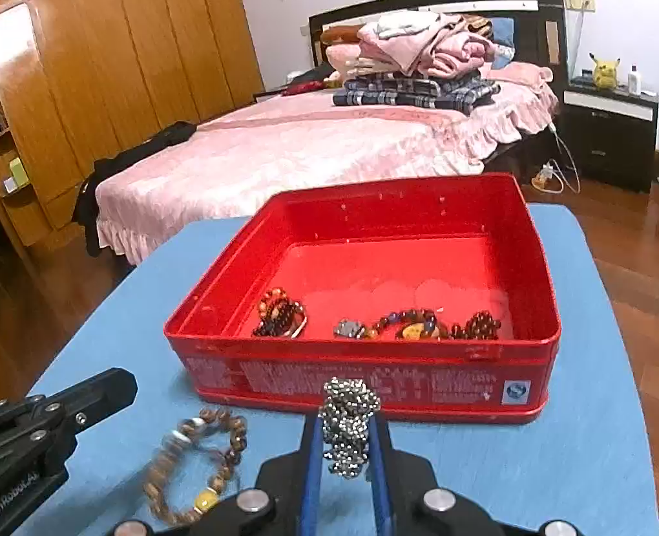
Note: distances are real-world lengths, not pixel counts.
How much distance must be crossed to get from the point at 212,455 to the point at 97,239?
1.981m

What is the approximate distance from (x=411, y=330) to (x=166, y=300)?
11.33 inches

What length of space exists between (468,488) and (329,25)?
10.576 ft

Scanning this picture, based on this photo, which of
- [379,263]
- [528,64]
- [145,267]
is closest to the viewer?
[379,263]

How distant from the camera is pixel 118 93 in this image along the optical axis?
2705 mm

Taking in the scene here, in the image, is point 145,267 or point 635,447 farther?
point 145,267

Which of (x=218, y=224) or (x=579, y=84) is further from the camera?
(x=579, y=84)

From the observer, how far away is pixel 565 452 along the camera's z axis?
7.19 inches

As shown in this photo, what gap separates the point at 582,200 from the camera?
1.503 meters

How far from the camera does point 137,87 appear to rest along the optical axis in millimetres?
2809

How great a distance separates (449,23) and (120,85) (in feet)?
8.804

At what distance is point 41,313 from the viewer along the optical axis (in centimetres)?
187.7

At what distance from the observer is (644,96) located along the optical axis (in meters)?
1.298

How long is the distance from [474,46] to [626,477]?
1.429 m

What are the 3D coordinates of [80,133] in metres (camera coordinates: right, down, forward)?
(-1.961, -1.146, 2.586)

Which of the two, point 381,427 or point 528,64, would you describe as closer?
point 381,427

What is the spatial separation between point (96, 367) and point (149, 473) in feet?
0.580

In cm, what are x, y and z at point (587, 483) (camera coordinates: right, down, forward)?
(14.5, 11.4, 16.2)

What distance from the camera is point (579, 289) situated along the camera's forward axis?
30.0 centimetres

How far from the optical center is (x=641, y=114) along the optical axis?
129.9cm

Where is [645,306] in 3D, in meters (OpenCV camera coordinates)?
(0.940, 0.072, 0.907)

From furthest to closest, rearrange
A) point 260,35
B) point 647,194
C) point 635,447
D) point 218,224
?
point 260,35, point 647,194, point 218,224, point 635,447

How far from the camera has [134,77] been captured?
2.756 metres
